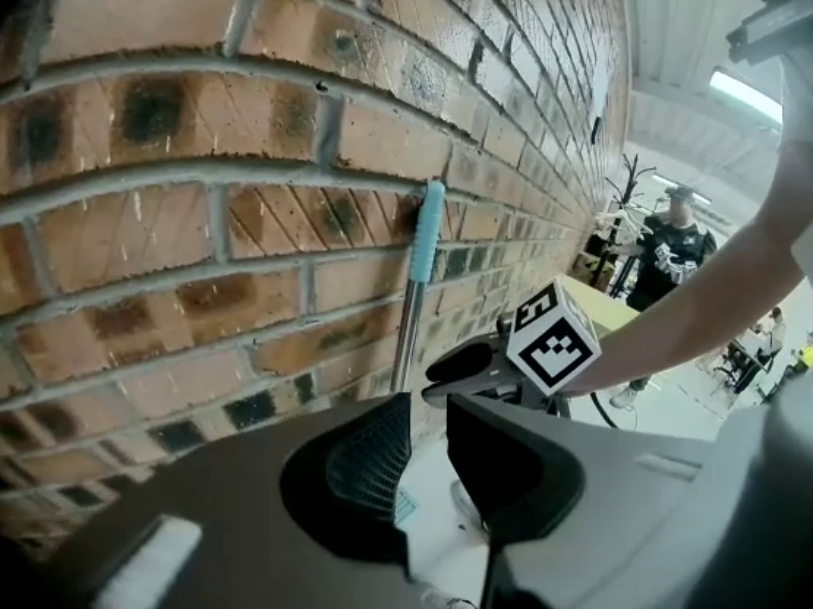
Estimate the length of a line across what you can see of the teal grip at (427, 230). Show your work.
Physical span ~ 10.1 cm
Endpoints: (417, 281), (437, 182)
Span in pixels = sqrt((437 - 417)**2 + (281 - 182)**2) = 101 px
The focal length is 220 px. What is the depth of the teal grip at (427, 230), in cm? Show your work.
Depth = focal length * physical span / span in pixels = 220 * 10.1 / 101 = 22.0 cm
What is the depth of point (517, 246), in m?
0.483
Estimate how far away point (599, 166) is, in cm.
96.9
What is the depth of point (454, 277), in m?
0.335
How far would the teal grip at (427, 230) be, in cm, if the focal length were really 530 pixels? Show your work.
Depth = focal length * physical span / span in pixels = 530 * 10.1 / 101 = 53.0 cm
